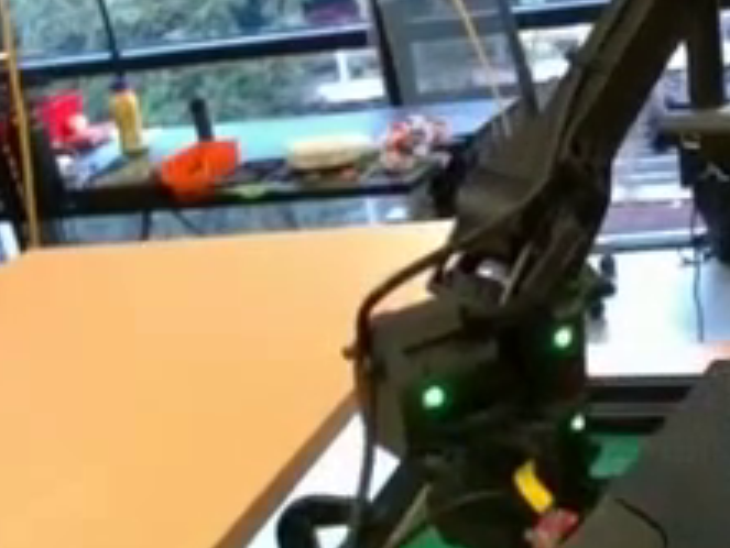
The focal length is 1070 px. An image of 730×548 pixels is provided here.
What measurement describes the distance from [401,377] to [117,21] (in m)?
3.55

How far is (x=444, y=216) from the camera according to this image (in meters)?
2.29

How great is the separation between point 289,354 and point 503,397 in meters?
0.56

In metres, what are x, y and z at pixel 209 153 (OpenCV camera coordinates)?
(-0.320, -0.264, 2.459)

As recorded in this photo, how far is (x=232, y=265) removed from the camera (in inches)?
56.80

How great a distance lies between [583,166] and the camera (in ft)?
1.88

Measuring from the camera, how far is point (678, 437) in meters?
0.08

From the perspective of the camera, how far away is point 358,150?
229.8cm

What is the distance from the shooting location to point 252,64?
3.77 m

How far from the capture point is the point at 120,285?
145.6 cm

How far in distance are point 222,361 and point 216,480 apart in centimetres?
24.9

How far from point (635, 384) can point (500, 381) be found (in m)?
0.36

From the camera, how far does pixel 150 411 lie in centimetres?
105.5

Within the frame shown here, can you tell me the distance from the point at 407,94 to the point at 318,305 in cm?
239.1

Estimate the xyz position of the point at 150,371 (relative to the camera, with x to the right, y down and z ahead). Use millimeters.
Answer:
(-203, 95, 1146)

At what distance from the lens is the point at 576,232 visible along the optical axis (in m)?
0.56

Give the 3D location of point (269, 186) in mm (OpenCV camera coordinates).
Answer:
(-180, -179, 2264)
